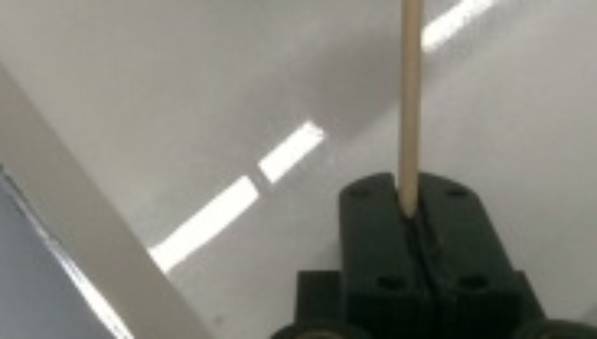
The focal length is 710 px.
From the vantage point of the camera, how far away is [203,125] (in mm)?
122

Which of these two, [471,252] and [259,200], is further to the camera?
[259,200]

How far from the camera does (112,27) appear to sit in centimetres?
12.5

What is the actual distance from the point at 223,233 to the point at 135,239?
0.014 m

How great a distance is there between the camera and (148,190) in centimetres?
11.9

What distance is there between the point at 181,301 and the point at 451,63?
0.062m

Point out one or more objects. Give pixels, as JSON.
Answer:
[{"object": "thin wooden skewer", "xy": [412, 76]}]

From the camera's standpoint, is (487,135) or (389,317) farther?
(487,135)

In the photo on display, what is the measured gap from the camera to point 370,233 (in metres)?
0.088

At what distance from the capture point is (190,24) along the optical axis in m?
0.125

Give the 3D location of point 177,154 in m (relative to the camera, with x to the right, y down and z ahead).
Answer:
(-0.020, -0.002, 0.120)

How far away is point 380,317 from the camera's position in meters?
0.079

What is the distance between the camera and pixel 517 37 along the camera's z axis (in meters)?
0.126

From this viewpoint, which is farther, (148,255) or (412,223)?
(148,255)

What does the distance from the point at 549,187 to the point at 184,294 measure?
0.064 meters

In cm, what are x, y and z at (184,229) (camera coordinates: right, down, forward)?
(-1.9, 1.0, 11.8)

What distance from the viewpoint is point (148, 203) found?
0.119 metres
